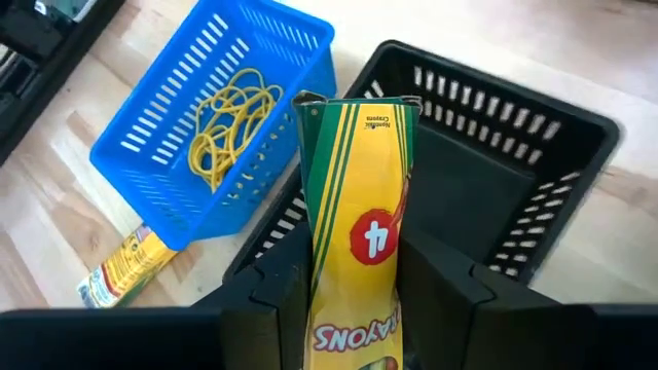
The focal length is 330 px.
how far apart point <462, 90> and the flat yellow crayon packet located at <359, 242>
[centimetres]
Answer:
Estimated: 11 cm.
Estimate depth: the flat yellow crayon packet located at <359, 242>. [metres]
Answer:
About 0.09 m from the camera.
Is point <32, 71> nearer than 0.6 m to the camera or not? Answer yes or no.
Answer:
yes
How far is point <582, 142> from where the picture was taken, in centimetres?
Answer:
I'd estimate 14 cm.
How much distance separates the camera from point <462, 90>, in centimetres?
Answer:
Approximately 16 cm.
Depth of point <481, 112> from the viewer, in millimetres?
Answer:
I'd say 167 mm.
